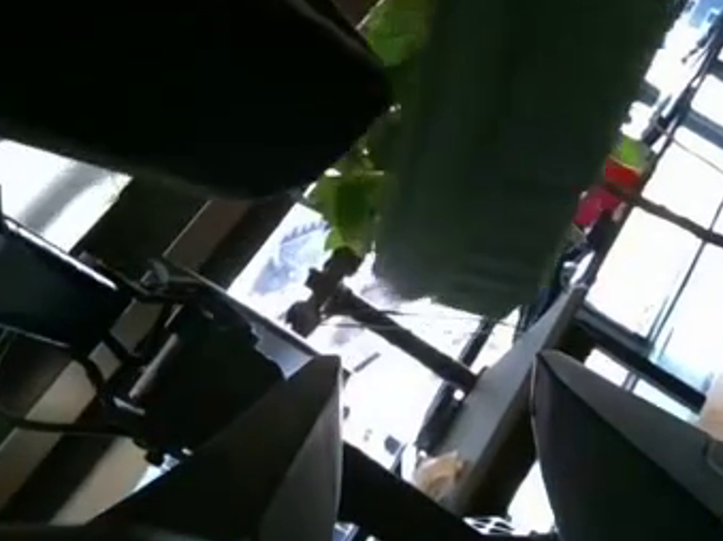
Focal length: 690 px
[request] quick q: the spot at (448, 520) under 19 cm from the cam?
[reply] no
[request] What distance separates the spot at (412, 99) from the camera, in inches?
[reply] It's 3.1 in away.
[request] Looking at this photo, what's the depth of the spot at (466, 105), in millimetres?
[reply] I'd estimate 77 mm.
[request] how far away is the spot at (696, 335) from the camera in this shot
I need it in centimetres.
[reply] The depth is 270.2 cm.
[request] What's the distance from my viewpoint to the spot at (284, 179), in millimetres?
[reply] The depth is 70 mm.
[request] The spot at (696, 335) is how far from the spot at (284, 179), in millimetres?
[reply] About 2964 mm apart.
